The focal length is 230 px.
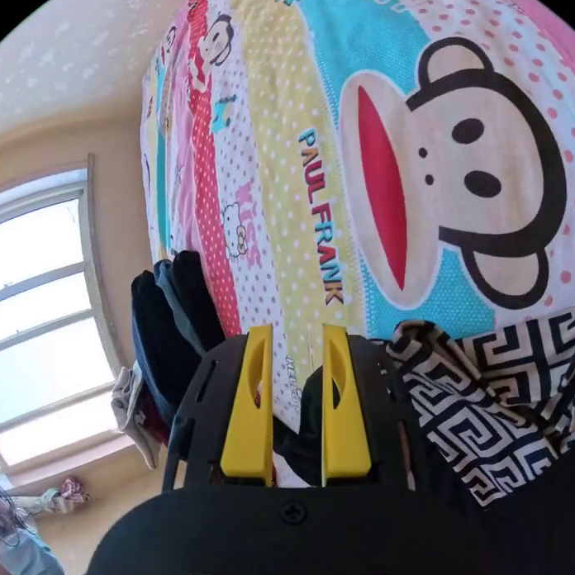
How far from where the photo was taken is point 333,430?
2.43 inches

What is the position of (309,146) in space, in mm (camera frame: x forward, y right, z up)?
(190, 18, 126)

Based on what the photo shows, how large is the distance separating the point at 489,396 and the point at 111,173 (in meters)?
1.52

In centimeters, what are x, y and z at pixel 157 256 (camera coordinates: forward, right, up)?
(69.3, -41.9, 11.4)

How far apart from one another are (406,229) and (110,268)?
4.340ft

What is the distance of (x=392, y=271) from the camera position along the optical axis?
0.16 m

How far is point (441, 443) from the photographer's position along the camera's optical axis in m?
0.12

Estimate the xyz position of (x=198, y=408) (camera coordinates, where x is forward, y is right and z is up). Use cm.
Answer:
(6.9, -3.1, -4.1)

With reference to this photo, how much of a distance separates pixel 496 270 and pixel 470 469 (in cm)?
15.1

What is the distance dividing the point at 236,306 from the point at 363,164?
25.5 centimetres

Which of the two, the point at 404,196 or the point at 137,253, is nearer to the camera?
the point at 404,196

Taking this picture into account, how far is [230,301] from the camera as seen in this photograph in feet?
1.17

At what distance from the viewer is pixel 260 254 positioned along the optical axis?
0.894 feet

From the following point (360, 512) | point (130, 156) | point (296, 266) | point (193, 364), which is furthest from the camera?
point (130, 156)

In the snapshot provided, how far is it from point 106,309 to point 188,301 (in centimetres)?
97.5

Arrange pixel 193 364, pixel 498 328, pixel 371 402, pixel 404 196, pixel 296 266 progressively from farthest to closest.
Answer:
pixel 193 364
pixel 296 266
pixel 404 196
pixel 498 328
pixel 371 402

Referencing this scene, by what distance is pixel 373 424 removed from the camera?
62 mm

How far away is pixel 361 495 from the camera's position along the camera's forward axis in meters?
0.04

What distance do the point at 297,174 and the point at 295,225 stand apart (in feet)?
0.16

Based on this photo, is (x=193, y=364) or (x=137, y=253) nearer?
(x=193, y=364)

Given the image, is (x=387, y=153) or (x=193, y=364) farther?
(x=193, y=364)

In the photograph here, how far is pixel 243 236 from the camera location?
293 mm

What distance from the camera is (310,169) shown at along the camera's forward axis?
19.5cm
